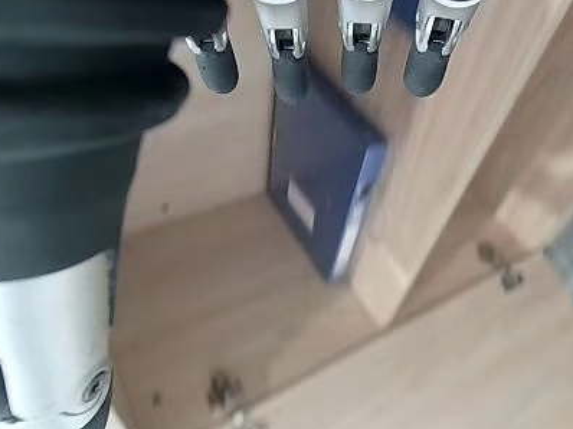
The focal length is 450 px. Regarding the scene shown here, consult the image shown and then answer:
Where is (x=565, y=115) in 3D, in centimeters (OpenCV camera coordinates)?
(44.1, -15.7, 72.0)

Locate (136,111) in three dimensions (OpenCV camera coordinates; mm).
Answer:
(-21, -14, 61)

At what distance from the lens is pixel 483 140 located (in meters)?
0.43

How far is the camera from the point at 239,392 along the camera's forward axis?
65.5 cm

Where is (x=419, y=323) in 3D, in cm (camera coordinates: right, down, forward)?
(22.0, 17.9, 76.5)

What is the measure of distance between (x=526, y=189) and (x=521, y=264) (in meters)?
0.14

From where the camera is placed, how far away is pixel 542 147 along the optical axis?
2.527 feet

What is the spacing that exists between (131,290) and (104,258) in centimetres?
64.5

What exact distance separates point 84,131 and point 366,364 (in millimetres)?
717

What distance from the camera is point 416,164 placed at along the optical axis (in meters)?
0.52

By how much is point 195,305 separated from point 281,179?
25.4cm

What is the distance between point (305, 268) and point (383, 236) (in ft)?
0.55

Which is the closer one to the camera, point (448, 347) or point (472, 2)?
point (472, 2)

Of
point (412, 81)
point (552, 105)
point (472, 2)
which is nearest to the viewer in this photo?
point (472, 2)

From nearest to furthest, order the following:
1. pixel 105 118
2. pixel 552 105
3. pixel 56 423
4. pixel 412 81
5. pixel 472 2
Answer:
pixel 105 118
pixel 56 423
pixel 472 2
pixel 412 81
pixel 552 105

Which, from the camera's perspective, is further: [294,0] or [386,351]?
[386,351]

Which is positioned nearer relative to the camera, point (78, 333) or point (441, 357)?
point (78, 333)

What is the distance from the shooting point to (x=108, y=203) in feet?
0.23

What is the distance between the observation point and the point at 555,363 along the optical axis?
810 millimetres

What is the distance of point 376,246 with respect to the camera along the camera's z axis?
66.7 cm

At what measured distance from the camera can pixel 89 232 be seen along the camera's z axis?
6.8cm

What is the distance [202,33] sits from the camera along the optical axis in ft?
0.22

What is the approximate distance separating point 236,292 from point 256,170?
0.22 meters
